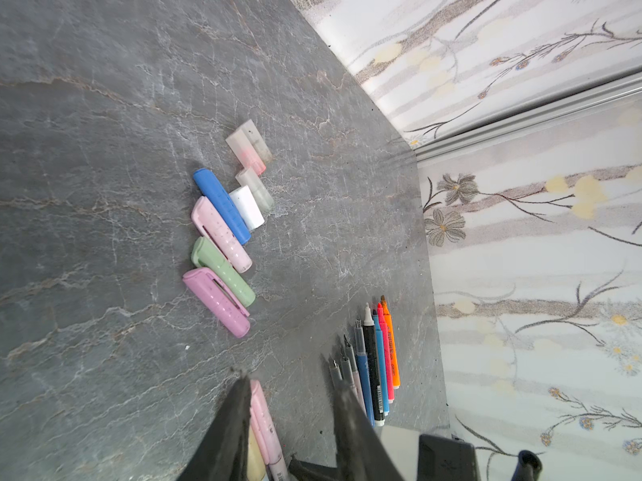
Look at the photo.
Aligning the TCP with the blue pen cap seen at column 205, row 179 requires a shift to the left.
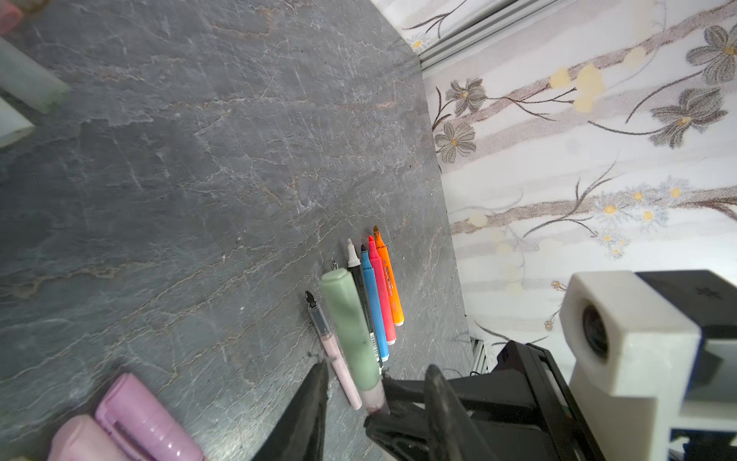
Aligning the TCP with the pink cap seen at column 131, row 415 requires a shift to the left.
